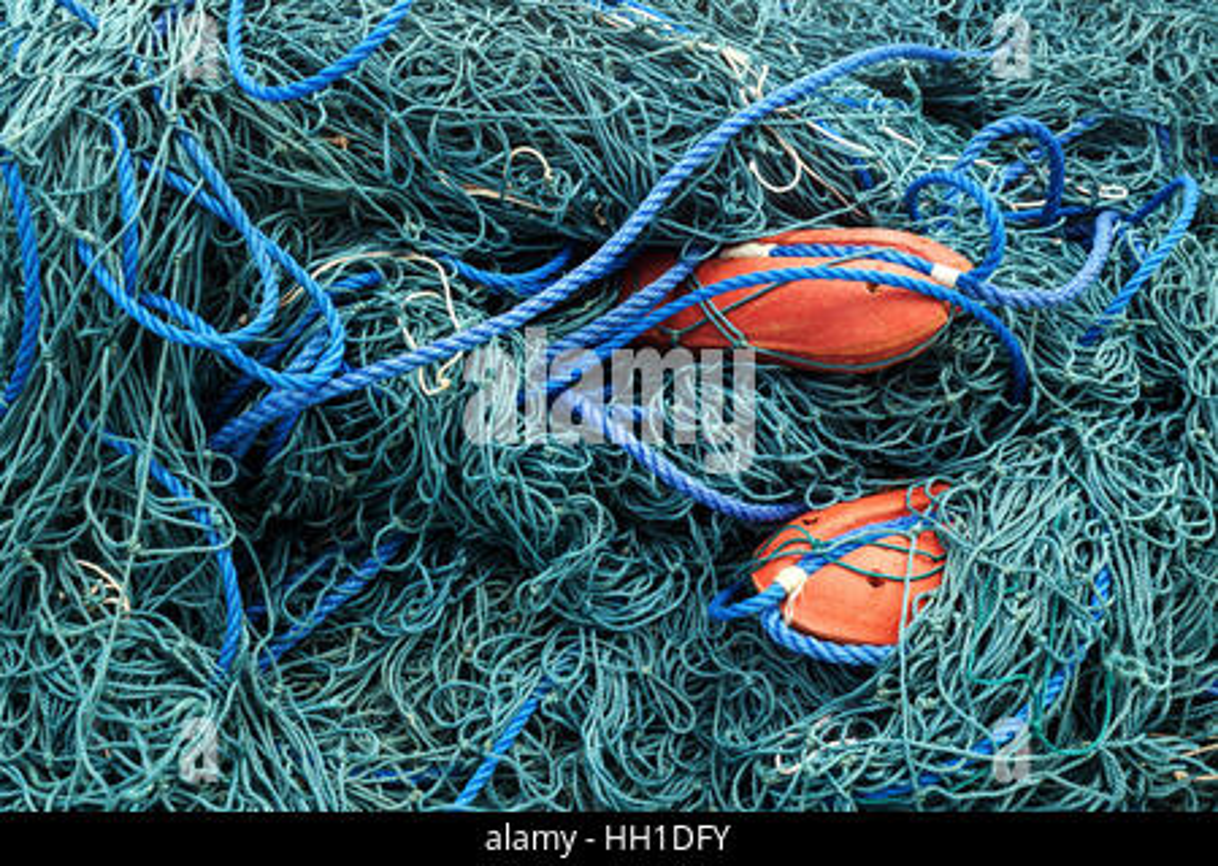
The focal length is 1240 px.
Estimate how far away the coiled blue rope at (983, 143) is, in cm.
237.9
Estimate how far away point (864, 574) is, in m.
2.129
